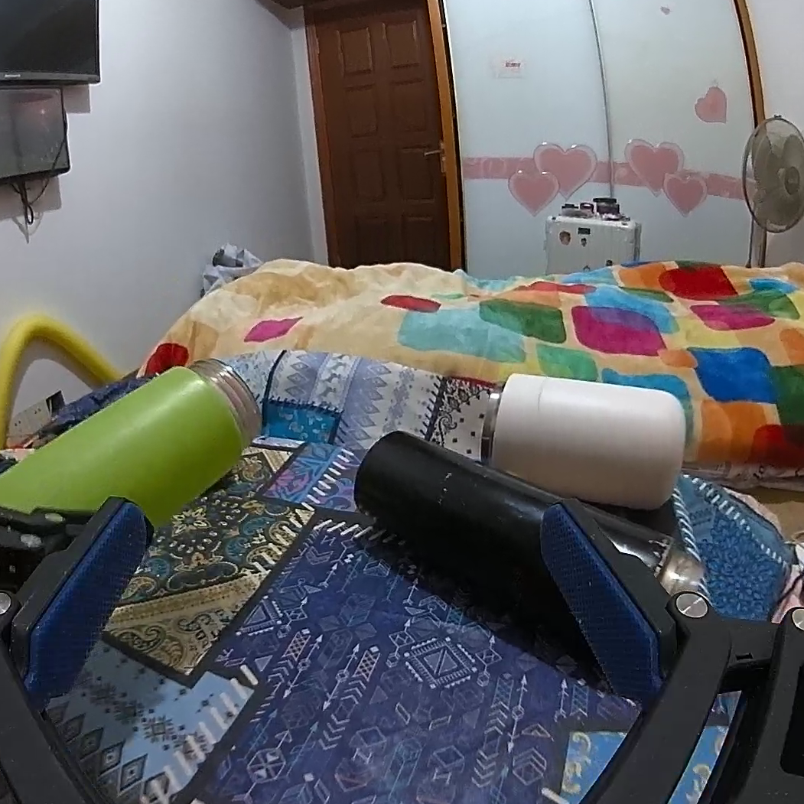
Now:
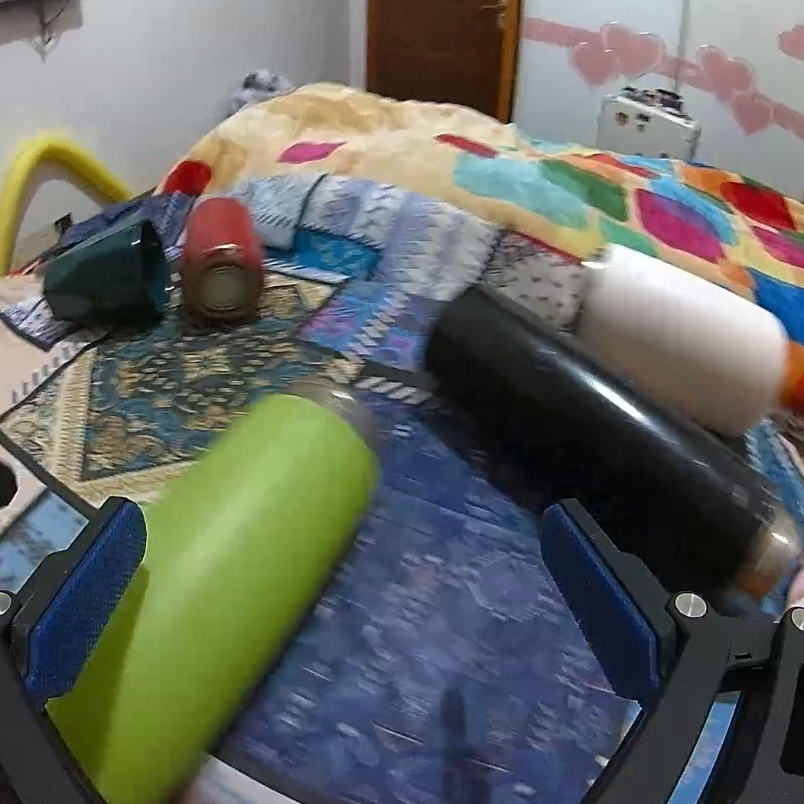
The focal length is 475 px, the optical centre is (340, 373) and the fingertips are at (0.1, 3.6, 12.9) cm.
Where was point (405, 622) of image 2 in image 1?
[355, 696]
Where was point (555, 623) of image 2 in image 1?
[486, 687]
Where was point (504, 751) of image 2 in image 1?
[449, 790]
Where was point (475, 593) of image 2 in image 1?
[413, 671]
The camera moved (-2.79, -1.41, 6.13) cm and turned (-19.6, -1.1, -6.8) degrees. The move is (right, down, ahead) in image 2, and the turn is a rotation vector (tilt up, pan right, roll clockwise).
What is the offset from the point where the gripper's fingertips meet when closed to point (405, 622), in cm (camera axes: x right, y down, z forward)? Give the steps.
Match in image 1: (355, 696)
Lens distortion: too large to triangulate
Depth by eye ≈ 16.2 cm
Right of the camera ≈ 2.5 cm
Down from the camera ≈ 9.5 cm
Offset = (right, down, depth) - fingertips = (2.5, 9.5, 16.2) - (0.1, 3.6, 12.9) = (2.4, 5.9, 3.3) cm
Would closing now pinch that exact spot? no
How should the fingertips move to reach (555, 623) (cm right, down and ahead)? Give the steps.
Match in image 1: (486, 687)
Lens distortion: too large to triangulate
Depth by eye ≈ 15.7 cm
Right of the camera ≈ 8.7 cm
Down from the camera ≈ 10.1 cm
Offset = (right, down, depth) - fingertips = (8.7, 10.1, 15.7) - (0.1, 3.6, 12.9) = (8.6, 6.5, 2.8) cm
Would closing now pinch that exact spot? no
